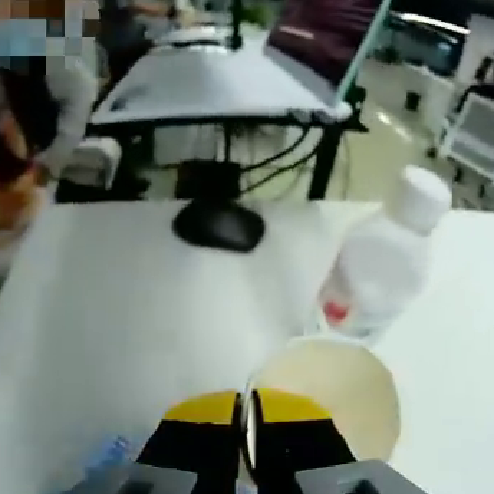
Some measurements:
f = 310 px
depth from camera, the black mouse vs the bottle: farther
To get the cup @ (353, 397) to the position of the bottle @ (385, 262), move it in camera terms 1.2 in right, 2.2 in up and 1.5 in forward.
Looking at the image, the cup is positioned relative to the black mouse in this vertical direction: down.
If the black mouse were picked up and set down at the cup, it would have traveled across the image to the right.
